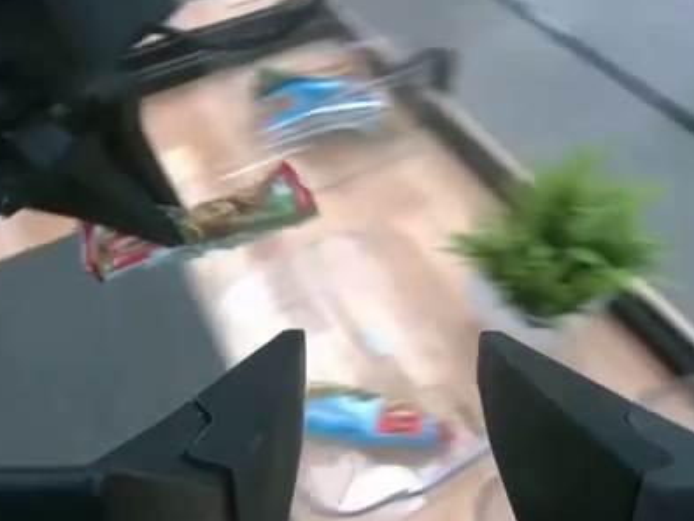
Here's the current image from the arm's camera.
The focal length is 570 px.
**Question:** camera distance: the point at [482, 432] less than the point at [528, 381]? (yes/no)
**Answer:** No

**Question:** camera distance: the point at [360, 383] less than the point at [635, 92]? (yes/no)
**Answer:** Yes

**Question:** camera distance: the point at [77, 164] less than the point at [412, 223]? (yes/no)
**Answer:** Yes

